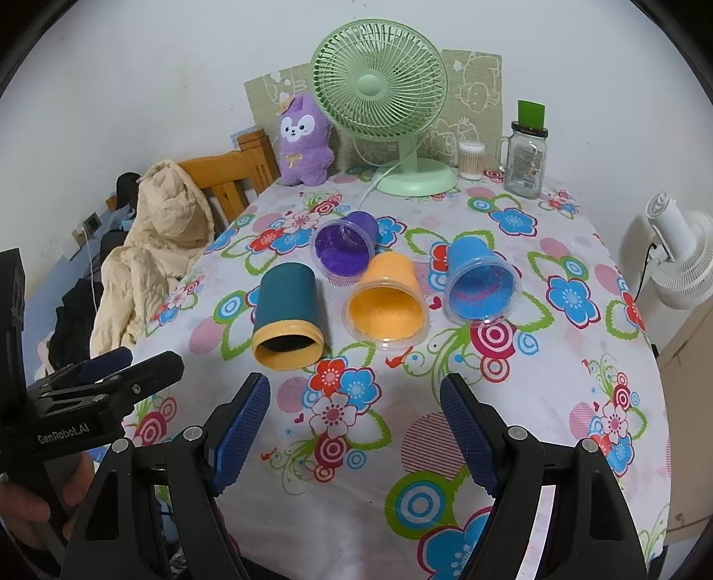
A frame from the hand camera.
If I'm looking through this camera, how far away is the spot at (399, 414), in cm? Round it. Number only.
22
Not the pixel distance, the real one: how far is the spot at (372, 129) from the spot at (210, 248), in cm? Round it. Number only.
36
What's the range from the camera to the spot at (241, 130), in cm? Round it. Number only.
59
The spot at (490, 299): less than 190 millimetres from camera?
no
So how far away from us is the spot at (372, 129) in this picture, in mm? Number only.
372
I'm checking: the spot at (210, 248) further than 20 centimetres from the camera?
yes
